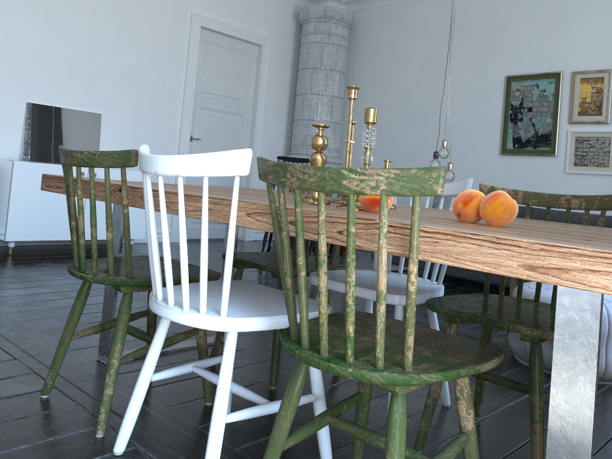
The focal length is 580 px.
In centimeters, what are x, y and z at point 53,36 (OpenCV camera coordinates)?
(-225, -171, 493)

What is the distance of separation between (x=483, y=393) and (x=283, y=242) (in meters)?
1.21

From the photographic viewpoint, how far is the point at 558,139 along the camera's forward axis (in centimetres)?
546

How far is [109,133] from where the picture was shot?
546 centimetres

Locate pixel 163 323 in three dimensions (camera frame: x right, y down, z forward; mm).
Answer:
(-392, 255, 1624)

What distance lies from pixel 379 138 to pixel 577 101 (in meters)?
2.28

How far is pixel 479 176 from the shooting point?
602cm

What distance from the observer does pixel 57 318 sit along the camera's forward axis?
2.90 m

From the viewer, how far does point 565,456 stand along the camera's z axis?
1.16 meters

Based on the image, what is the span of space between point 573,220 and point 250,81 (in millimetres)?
3820

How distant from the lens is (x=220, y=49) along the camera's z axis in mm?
6354

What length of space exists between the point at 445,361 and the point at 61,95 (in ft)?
15.8

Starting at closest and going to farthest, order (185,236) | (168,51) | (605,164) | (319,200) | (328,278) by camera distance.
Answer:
(319,200)
(185,236)
(328,278)
(605,164)
(168,51)

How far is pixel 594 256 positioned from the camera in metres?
0.87

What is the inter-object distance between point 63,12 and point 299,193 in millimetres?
4768

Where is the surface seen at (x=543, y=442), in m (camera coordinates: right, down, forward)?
(0.62, 0.55, 1.61)

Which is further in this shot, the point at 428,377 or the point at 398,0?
the point at 398,0

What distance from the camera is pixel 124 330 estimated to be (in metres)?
1.77

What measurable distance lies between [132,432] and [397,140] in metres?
5.42

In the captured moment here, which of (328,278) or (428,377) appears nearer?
(428,377)

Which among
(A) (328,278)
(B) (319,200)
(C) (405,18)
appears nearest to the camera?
(B) (319,200)

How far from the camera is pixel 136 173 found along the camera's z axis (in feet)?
16.8

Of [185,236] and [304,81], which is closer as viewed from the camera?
[185,236]
